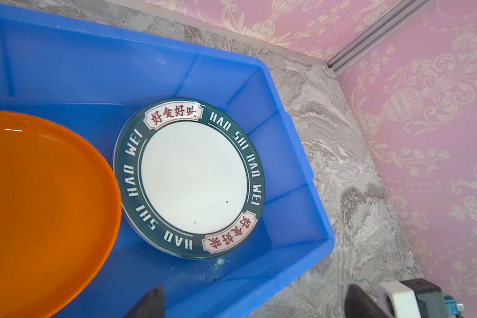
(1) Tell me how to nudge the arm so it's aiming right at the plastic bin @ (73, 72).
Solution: left: 15.9cm, up: 5.6cm
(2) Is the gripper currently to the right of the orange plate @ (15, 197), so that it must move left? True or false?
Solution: true
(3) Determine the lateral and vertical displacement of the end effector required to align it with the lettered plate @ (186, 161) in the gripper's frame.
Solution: left: 7.8cm, down: 4.4cm
